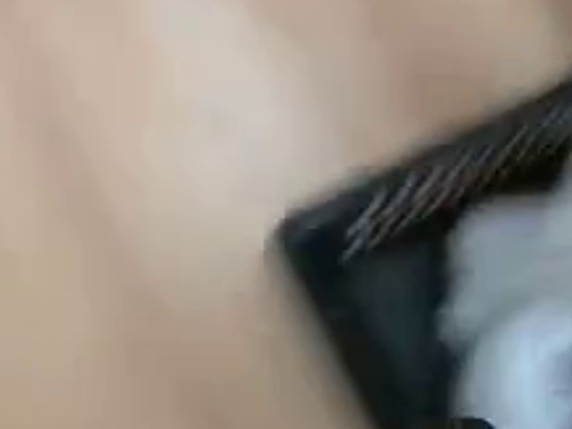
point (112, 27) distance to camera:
21.3 cm
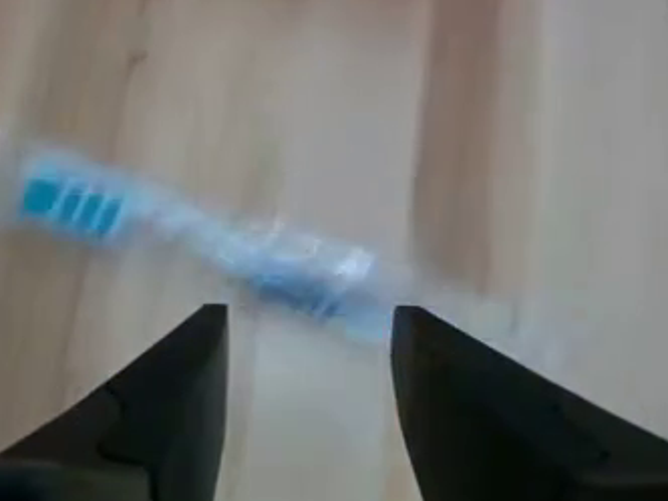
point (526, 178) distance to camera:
23.5 cm
